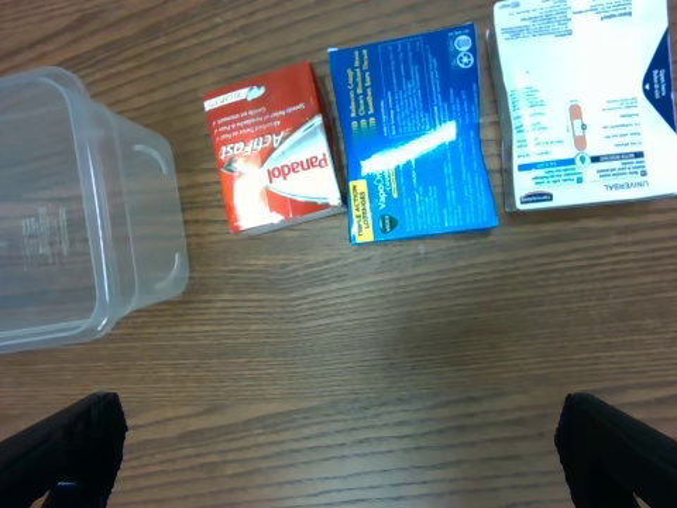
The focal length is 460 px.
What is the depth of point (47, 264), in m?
0.335
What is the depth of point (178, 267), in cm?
29.6
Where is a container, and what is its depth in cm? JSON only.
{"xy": [35, 232], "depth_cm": 33.6}
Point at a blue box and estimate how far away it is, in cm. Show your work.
Pixel: (405, 79)
Edges: (402, 39), (425, 235)
Size in pixels = sqrt((425 - 402)^2 + (235 - 39)^2) = 197 px
Physical size ≈ 11.0 cm
Depth = focal length * physical size / size in pixels = 460 * 11.0 / 197 = 25.7 cm
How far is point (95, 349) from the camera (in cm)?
33.0
